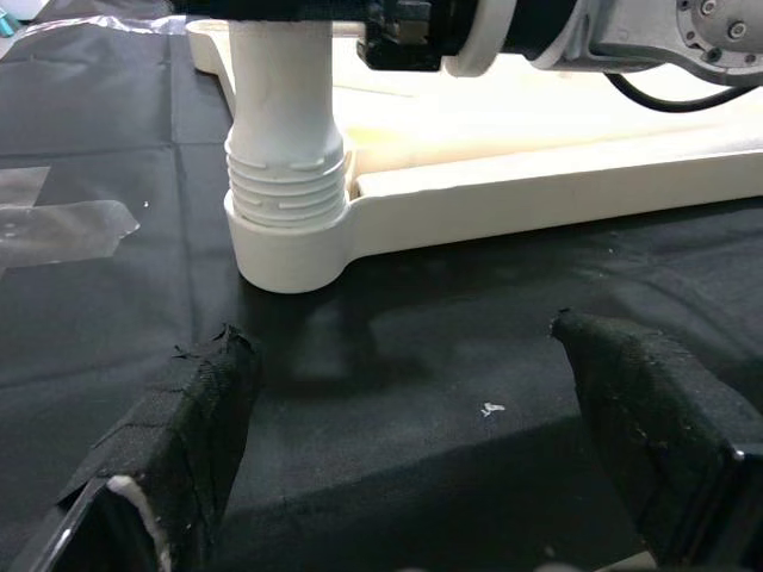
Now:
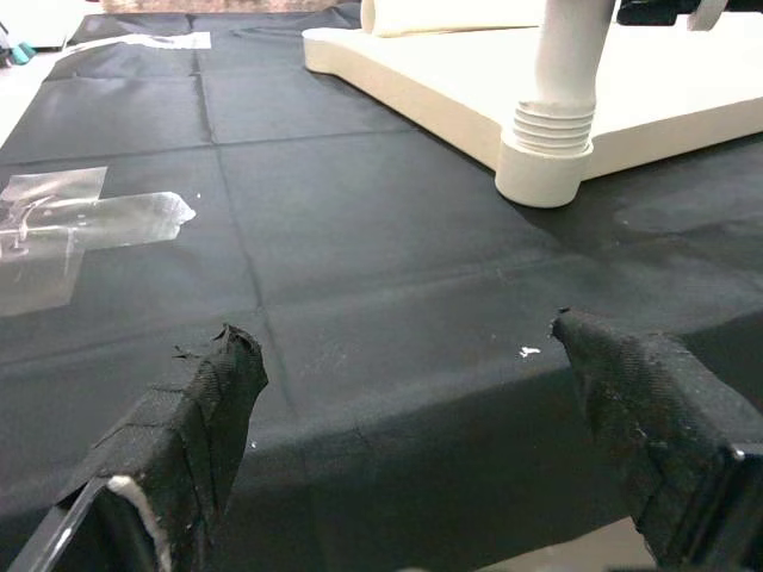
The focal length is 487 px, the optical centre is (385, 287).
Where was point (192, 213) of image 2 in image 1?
[135, 226]
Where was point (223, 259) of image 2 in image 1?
[163, 282]
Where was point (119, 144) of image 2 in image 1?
[68, 141]
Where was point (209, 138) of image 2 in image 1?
[168, 137]
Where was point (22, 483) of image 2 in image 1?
out of view
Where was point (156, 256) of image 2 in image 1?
[88, 277]
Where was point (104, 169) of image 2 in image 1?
[46, 170]
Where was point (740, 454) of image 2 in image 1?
on the gripper
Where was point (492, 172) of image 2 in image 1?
hidden
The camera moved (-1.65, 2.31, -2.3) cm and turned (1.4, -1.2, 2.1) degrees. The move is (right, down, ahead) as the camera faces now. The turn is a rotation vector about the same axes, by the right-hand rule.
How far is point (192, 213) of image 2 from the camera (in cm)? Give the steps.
Match in image 1: (135, 226)
Lens distortion: small
Corrected for the turn = (135, 226) rotated by (-1.4, 1.2, -2.1) degrees = (147, 248)
Parallax in x = 147 - 192 = -45 px
Pixels from centre = 147 - 385 = -238 px
Depth = (focal length * move right - pixels from centre * move ahead) / parallax = (487 * (-1.65) - (-238) * (-2.3)) / (-45) = (-803.55 - 547.4) / (-45) = -1350.95 / (-45) = 30.0 cm
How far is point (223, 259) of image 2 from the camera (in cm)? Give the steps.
Match in image 1: (163, 282)
Lens distortion: small
Corrected for the turn = (163, 282) rotated by (-1.4, 1.2, -2.1) degrees = (175, 302)
Parallax in x = 175 - 223 = -48 px
Pixels from centre = 175 - 385 = -210 px
Depth = (focal length * move right - pixels from centre * move ahead) / parallax = (487 * (-1.65) - (-210) * (-2.3)) / (-48) = (-803.55 - 483) / (-48) = -1286.55 / (-48) = 26.8 cm
